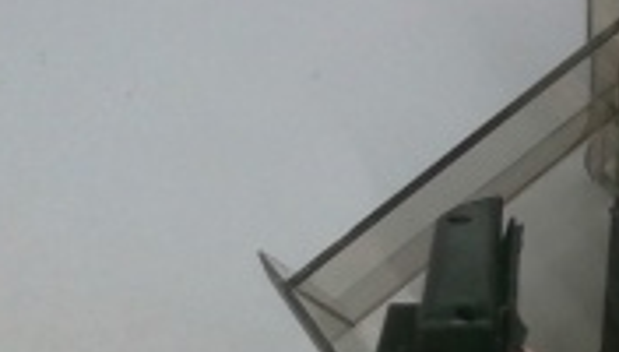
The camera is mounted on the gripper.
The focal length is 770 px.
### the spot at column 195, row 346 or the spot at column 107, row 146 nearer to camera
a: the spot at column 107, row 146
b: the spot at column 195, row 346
b

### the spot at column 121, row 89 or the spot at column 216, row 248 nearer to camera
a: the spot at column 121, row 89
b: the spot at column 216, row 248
b

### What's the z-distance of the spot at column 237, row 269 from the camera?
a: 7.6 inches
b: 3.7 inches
a

